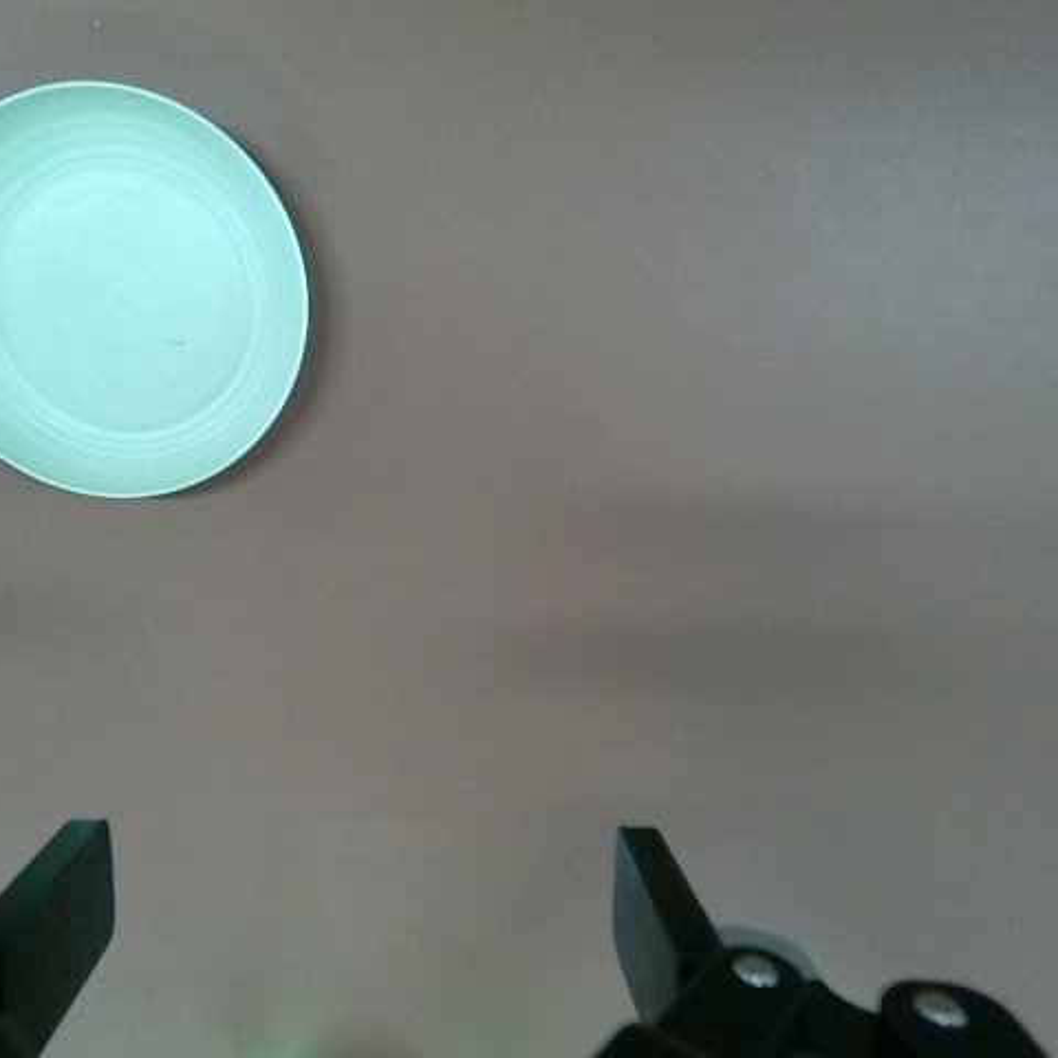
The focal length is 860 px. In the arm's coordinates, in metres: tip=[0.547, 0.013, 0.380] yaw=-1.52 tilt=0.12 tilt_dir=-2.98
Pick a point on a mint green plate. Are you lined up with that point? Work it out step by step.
Mint green plate: pixel (106, 292)
Where the gripper would land: (396, 486)
Offset right in the image ≈ -0.167 m
Offset up in the image ≈ 0.119 m
Image right, in the arm's axes = (cos(yaw), sin(yaw)) = (cos(-1.52), sin(-1.52)) = (0.051, -0.999)
Image up, in the arm's axes = (-sin(yaw), cos(yaw)) = (0.999, 0.051)
Move = offset right × image right + offset up × image up = -0.167 × (0.051, -0.999) + 0.119 × (0.999, 0.051) = (0.110, 0.173) m
Target = tip + move = (0.547, 0.013) + (0.110, 0.173) = (0.657, 0.186) m
Length of the move = √(0.110² + 0.173²) = 0.205 m
Lined up (within 0.02 m)? 0.205 ≥ 0.02, so no
